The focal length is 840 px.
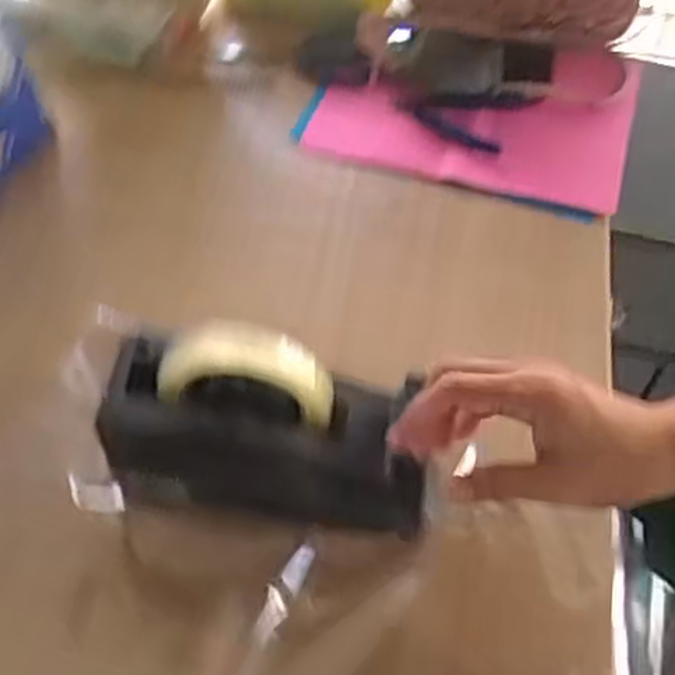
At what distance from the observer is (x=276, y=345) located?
0.48 m

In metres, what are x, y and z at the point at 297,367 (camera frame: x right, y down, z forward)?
(-0.024, 0.016, 0.490)

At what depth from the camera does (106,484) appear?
1.864ft

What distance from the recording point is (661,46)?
1034mm

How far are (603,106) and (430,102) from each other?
164mm

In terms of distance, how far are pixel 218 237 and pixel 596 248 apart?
0.32 metres

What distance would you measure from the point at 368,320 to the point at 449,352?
75 millimetres

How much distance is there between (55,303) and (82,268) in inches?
1.80

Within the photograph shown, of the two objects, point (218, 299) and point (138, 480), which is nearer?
point (138, 480)

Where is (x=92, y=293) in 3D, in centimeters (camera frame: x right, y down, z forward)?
(-21.7, -3.9, 72.4)

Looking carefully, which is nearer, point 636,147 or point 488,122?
point 488,122

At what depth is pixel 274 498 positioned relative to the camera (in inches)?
21.08

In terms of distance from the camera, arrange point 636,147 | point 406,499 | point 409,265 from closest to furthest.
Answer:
point 406,499 → point 409,265 → point 636,147

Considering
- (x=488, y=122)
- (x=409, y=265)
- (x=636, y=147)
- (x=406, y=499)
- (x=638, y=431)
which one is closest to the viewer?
(x=638, y=431)

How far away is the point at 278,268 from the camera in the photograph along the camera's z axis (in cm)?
69.7

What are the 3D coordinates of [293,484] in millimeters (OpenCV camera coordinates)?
(-28, 89, 526)

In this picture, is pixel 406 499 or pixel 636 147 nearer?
pixel 406 499

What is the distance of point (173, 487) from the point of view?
537mm

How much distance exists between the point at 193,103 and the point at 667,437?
0.58m

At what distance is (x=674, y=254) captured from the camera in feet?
3.98

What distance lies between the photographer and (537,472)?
16.75 inches

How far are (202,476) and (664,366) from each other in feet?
3.50

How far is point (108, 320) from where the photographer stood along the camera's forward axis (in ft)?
2.16
